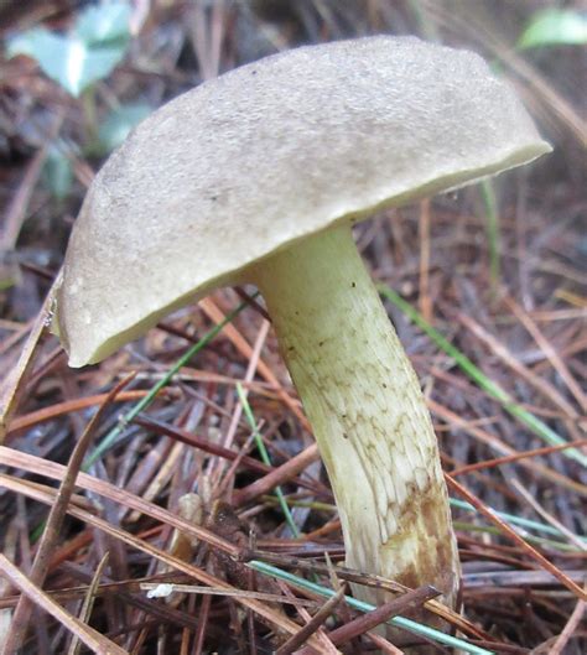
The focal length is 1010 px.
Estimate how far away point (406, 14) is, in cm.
25.0
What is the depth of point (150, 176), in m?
0.113
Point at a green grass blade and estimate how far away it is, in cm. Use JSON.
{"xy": [159, 388], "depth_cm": 14.6}
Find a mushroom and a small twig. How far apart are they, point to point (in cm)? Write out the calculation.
Mushroom: pixel (300, 249), depth ≈ 12.0 cm
Small twig: pixel (383, 614), depth ≈ 12.0 cm
Offset across the image ≈ 4.5 cm
Depth offset = 12.0 − 12.0 = 0.0 cm
Total distance = √(offset across the image² + depth offset²) = √(4.5² + 0.0²) = 4.5 cm
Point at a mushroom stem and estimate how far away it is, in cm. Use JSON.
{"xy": [364, 411], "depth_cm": 12.4}
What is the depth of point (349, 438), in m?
0.125
